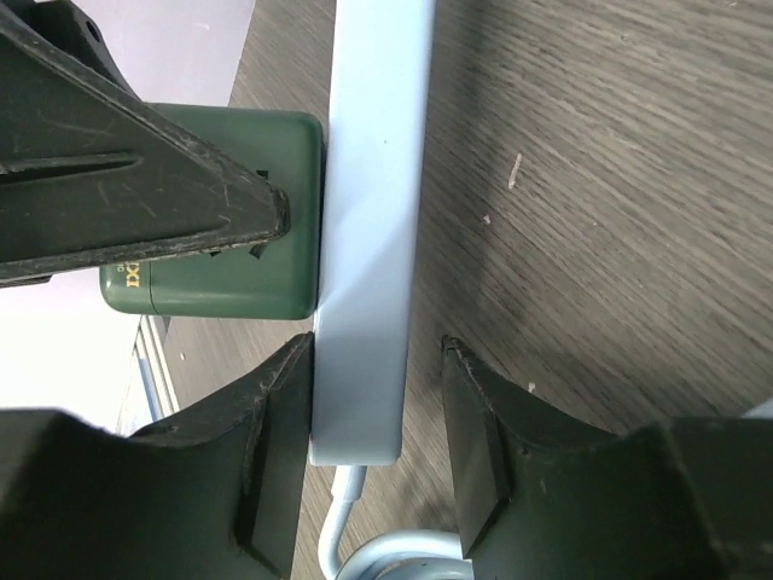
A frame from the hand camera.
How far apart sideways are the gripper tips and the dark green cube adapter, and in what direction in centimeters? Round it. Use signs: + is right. -4
